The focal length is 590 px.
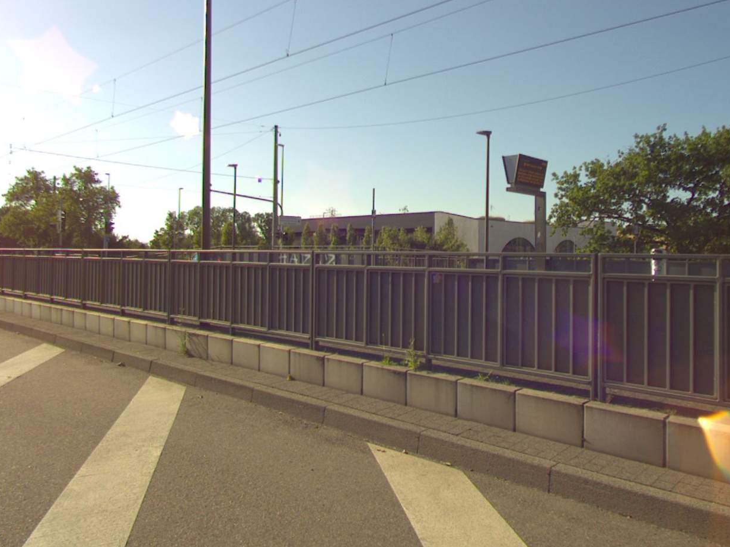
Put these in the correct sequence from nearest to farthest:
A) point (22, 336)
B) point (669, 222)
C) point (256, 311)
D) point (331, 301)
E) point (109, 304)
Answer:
1. point (331, 301)
2. point (256, 311)
3. point (109, 304)
4. point (22, 336)
5. point (669, 222)

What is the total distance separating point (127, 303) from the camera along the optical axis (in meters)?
8.68

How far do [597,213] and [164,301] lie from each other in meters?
30.7

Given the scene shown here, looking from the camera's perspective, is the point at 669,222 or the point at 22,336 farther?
the point at 669,222

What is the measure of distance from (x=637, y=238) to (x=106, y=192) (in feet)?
211

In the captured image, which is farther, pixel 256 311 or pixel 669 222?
pixel 669 222

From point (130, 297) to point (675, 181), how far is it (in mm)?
27306

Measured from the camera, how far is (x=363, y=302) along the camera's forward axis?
17.5 ft

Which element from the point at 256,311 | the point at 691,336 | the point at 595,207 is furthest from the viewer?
the point at 595,207

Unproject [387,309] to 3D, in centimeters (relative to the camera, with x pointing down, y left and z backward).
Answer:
(29, -20, -509)

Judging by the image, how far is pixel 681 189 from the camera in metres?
29.5

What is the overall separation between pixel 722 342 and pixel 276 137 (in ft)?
158

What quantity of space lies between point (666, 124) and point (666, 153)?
4.62ft

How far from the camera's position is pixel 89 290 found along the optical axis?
950cm

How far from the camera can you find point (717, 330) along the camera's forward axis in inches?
132

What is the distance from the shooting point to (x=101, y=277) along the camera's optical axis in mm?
9238

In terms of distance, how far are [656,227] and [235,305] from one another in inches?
1216

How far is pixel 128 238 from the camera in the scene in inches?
3166

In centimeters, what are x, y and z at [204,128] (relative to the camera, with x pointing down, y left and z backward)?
(-182, 207, -758)

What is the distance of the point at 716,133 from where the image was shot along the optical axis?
30.7 meters

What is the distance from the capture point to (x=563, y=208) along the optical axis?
106 feet

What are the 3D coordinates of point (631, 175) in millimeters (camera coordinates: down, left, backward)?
(-4848, -13441, -29370)
